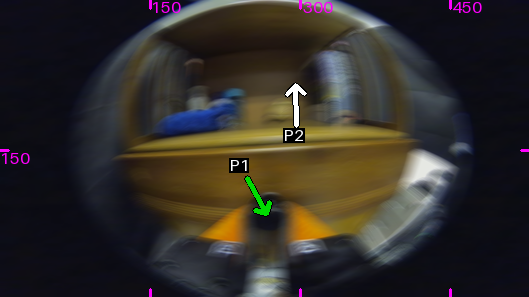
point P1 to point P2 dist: 600 millimeters.
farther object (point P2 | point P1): Point P2.
